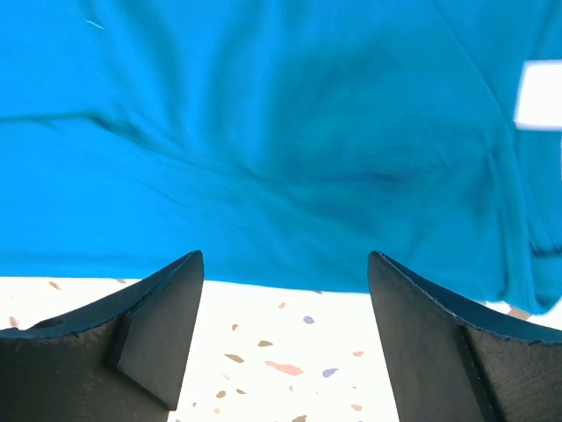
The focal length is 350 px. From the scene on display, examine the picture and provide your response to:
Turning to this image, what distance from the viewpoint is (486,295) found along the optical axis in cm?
19.7

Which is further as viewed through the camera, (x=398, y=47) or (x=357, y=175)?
(x=357, y=175)

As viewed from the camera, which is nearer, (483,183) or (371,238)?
(483,183)

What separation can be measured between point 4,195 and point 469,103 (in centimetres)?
29.4

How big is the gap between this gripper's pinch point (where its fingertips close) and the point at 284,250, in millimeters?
62

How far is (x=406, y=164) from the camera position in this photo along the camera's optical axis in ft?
0.571

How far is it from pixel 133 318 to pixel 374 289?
90 mm

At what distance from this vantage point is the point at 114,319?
75 millimetres

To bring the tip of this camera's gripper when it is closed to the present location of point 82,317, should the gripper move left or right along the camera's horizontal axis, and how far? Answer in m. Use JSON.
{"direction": "left", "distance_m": 0.044}

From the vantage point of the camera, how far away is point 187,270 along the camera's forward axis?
123mm

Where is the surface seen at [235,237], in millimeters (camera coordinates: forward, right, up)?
(214, -32, -13)

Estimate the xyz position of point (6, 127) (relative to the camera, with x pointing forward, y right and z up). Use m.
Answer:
(0.214, -0.176, 0.056)

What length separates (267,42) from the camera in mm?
164

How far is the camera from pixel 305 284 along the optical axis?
0.220 m

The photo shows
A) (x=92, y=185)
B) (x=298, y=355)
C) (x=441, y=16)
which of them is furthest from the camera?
(x=298, y=355)

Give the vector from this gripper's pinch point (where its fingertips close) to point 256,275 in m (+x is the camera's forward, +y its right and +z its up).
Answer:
(0.074, -0.019, -0.020)

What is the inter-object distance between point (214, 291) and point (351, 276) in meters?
0.095

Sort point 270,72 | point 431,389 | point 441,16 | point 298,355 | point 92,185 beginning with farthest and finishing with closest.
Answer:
1. point 298,355
2. point 92,185
3. point 270,72
4. point 441,16
5. point 431,389

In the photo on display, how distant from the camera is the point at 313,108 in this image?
0.567 ft

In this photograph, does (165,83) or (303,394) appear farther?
(303,394)

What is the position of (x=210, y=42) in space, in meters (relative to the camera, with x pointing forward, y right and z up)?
(0.169, -0.038, 0.086)

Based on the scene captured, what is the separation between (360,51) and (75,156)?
0.178 m

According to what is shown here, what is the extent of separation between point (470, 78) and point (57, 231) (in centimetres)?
27.0

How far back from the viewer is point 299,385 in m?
0.263

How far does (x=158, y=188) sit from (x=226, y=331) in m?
0.116

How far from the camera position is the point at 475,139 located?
0.163m

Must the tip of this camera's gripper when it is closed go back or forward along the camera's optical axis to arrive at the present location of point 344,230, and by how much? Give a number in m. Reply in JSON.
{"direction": "forward", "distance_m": 0.048}
